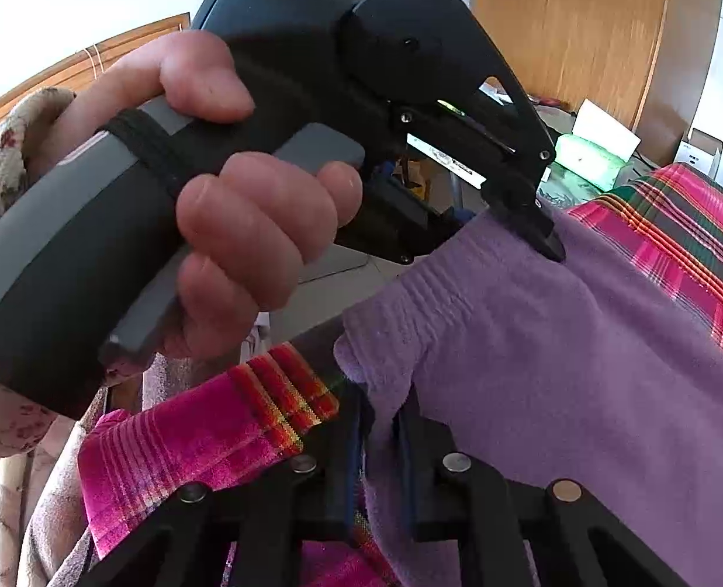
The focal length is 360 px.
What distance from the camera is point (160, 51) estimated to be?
64 millimetres

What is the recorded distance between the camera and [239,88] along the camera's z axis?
71 mm

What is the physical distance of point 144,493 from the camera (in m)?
0.103

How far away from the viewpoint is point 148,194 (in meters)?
0.058

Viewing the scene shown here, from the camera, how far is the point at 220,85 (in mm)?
68

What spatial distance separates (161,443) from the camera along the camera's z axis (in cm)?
11.8

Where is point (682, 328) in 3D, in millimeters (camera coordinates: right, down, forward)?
(163, 17, 127)

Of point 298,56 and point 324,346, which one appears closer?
point 298,56

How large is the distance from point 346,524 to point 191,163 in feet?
0.268

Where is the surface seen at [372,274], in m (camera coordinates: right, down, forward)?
(0.034, -0.063, 1.169)

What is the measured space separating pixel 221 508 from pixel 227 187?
0.222ft

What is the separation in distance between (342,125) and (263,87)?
1.08 inches

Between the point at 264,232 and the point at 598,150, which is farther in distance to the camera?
the point at 598,150

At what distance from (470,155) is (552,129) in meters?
0.677

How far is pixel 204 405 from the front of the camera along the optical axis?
0.131m

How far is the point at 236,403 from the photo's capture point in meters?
0.131

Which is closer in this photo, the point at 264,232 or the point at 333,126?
the point at 264,232

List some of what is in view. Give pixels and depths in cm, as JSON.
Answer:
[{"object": "lilac fleece garment", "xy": [616, 357], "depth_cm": 13.0}]
